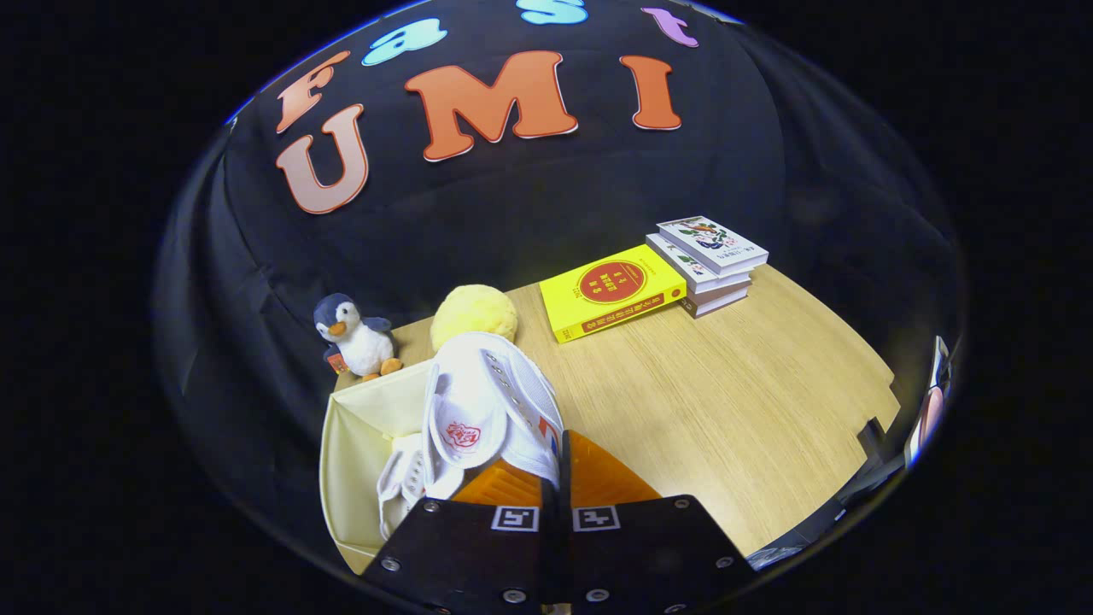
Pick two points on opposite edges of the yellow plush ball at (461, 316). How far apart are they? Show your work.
Physical size ≈ 14.4 cm
Opposite edges: (433, 320), (514, 309)
Size in pixels = √((514 - 433)² + (320 - 309)²) = 82 px
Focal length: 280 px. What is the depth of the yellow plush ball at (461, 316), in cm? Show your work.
Depth = focal length × physical size / size in pixels = 280 × 14.4 / 82 = 49.2 cm
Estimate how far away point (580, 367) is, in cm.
46.1
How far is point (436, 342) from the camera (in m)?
0.446
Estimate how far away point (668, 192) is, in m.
0.666
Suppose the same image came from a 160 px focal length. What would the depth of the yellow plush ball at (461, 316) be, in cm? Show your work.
Depth = focal length × physical size / size in pixels = 160 × 14.4 / 82 = 28.1 cm
